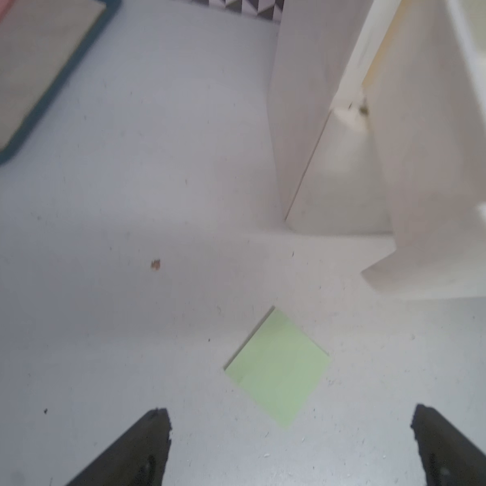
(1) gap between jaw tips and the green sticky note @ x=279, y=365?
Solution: 190 mm
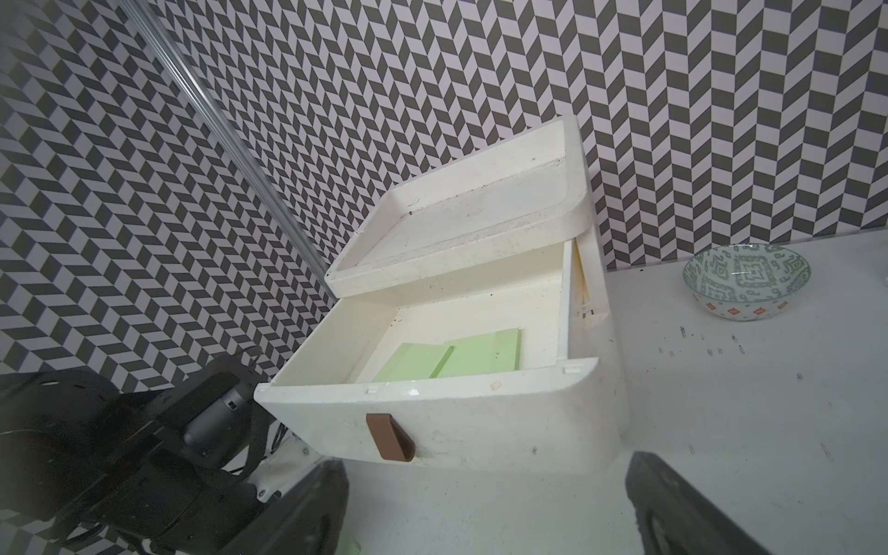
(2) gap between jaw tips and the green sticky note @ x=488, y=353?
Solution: 171 mm
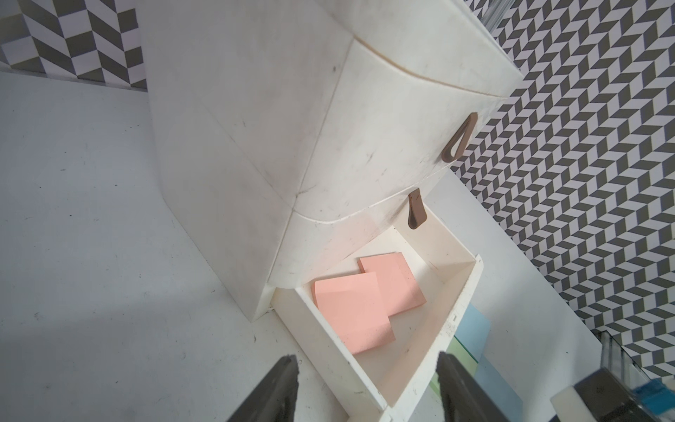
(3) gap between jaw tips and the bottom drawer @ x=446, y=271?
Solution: 300 mm
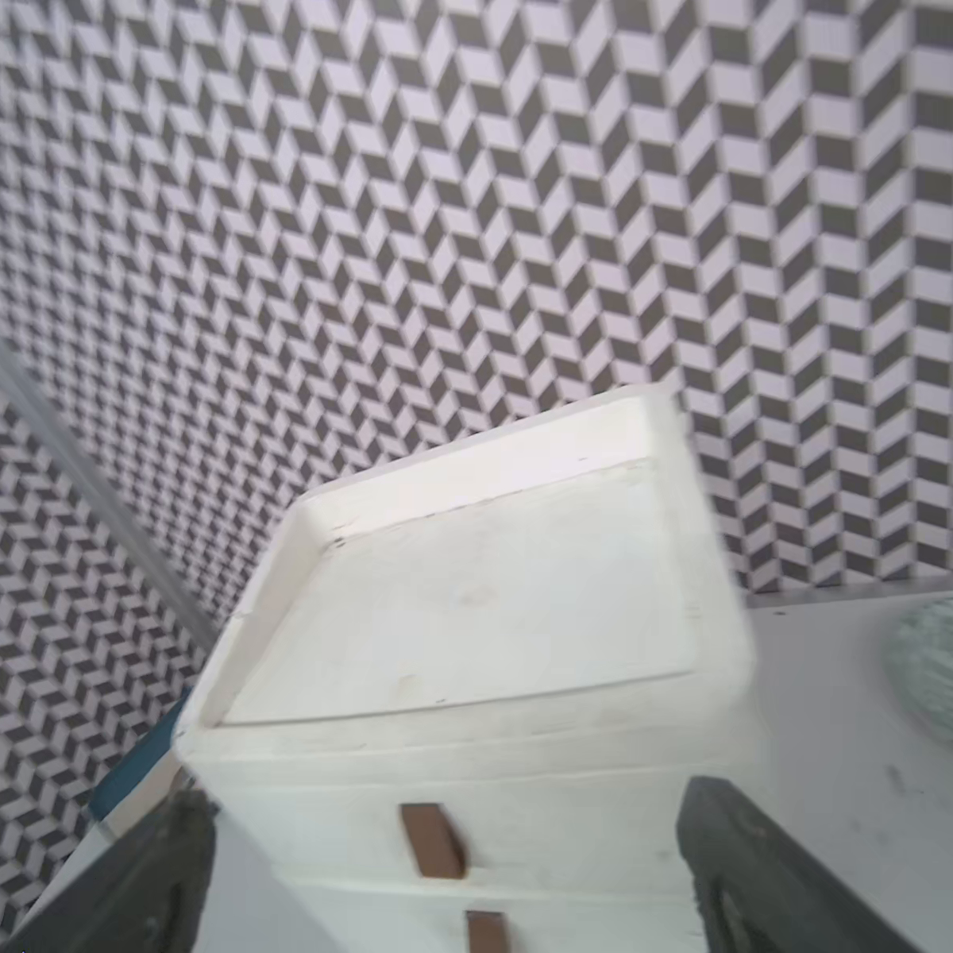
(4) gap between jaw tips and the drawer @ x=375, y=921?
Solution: 266 mm
